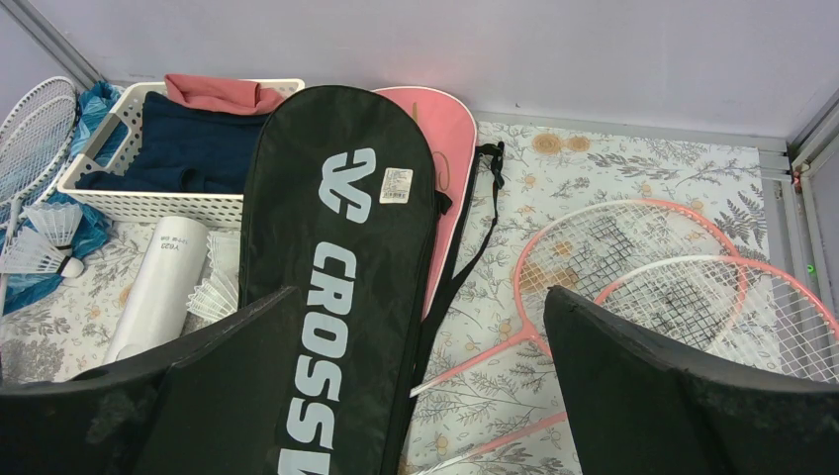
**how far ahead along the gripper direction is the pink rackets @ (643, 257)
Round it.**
I'd say 21 centimeters.

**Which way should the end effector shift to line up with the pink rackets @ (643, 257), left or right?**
Right.

